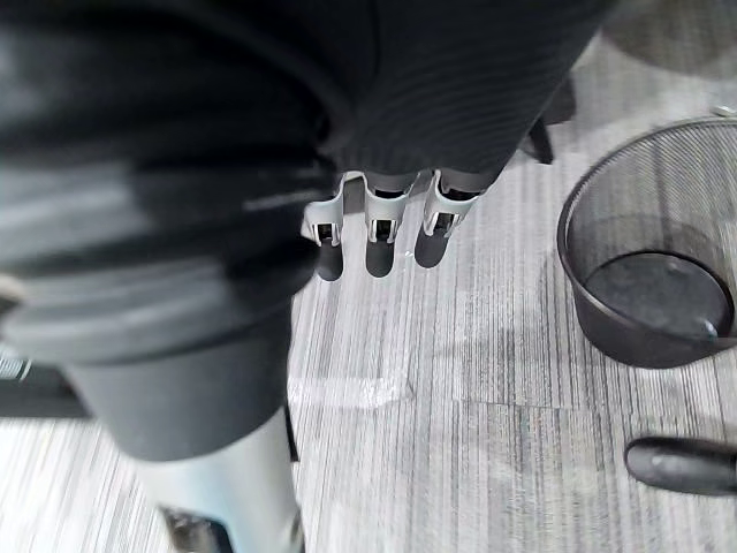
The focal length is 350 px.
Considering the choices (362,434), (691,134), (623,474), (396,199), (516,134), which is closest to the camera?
(516,134)

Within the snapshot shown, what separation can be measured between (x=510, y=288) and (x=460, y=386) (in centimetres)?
17.8

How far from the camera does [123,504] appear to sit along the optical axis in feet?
2.686

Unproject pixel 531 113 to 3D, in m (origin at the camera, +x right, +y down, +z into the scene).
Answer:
(0.036, -0.037, 0.072)

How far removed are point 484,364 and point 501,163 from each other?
509mm

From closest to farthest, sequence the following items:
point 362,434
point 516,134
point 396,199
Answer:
1. point 516,134
2. point 396,199
3. point 362,434

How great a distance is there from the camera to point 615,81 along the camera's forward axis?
1.872 feet

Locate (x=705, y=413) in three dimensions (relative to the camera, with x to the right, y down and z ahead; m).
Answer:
(0.433, 0.151, 0.424)

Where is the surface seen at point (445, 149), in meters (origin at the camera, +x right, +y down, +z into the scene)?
(0.019, -0.032, 0.077)

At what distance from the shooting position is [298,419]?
686mm

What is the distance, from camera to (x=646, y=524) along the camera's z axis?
421 millimetres

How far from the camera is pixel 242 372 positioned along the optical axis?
0.058m

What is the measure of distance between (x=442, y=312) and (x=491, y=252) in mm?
131

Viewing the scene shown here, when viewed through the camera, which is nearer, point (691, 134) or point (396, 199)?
point (396, 199)

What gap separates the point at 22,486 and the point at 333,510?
46.40 inches

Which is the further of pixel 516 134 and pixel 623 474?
pixel 623 474

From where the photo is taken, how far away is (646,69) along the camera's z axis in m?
0.552

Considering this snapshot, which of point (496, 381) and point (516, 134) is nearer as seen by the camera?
point (516, 134)

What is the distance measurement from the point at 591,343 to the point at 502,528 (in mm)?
288

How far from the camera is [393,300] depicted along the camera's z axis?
655mm

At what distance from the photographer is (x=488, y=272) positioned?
1.918 feet

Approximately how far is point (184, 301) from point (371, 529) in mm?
639

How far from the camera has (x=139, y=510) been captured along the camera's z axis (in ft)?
2.564
